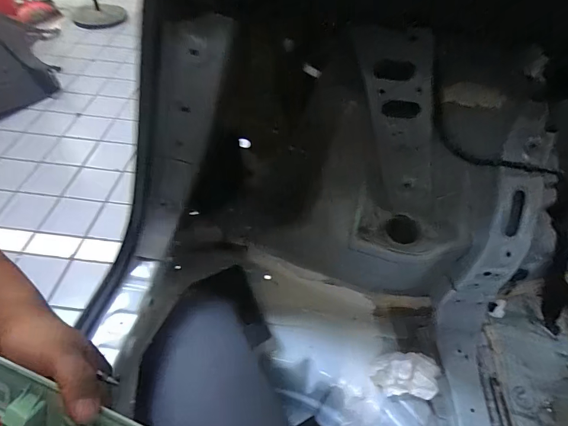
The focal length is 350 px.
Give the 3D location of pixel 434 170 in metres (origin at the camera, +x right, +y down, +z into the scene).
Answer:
(0.282, -0.080, 0.660)

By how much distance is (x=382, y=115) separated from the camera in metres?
0.62

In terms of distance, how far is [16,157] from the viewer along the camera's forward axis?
6.214 ft

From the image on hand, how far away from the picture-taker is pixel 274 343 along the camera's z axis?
74.4 cm

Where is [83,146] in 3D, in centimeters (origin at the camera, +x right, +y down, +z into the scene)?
(-108.7, -35.9, 194.2)

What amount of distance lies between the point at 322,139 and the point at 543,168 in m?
0.45

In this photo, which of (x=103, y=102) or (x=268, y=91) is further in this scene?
(x=103, y=102)

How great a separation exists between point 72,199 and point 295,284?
136.9 cm

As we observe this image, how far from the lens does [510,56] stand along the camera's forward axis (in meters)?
0.55

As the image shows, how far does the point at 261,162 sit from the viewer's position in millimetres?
910

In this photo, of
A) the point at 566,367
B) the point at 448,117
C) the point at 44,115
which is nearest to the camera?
the point at 448,117

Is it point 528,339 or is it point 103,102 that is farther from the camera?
point 103,102

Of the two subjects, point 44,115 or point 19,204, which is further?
point 44,115

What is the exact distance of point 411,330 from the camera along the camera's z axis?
785mm

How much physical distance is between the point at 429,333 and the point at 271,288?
0.37 m

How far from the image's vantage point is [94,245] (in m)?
1.55

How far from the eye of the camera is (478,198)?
2.129 feet

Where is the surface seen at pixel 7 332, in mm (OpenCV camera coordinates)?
(-220, 96, 281)

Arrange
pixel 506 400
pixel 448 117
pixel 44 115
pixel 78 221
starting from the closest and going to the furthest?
pixel 448 117 → pixel 506 400 → pixel 78 221 → pixel 44 115

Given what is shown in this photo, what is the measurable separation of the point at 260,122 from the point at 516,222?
561 millimetres

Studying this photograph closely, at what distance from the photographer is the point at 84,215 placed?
168.6 cm

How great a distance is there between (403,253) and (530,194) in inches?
10.04

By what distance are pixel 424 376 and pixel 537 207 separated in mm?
377
